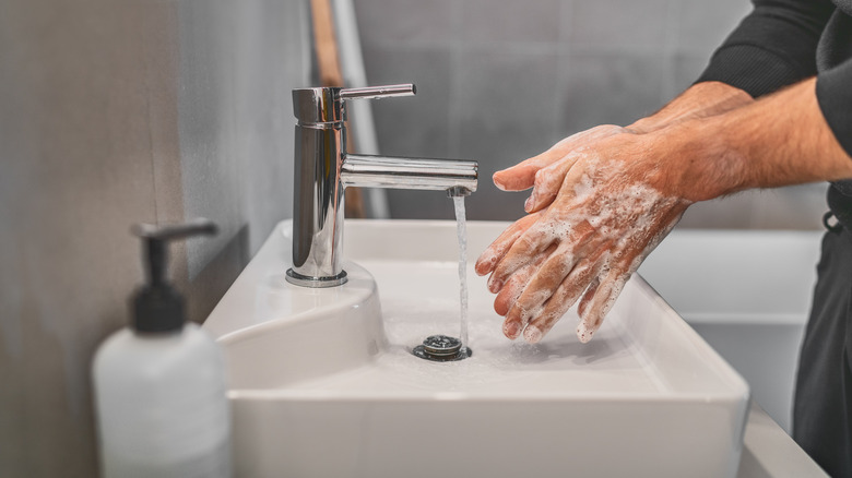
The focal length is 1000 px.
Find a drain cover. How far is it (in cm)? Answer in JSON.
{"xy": [441, 349], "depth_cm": 84.4}
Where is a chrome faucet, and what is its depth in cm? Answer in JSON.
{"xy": [346, 171], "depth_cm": 83.9}
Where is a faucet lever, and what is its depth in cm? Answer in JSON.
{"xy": [379, 92], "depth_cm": 80.8}
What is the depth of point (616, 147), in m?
0.839
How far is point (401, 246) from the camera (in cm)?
109.5
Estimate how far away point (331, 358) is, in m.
0.802
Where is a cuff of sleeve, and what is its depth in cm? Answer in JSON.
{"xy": [749, 70], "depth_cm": 103.4}
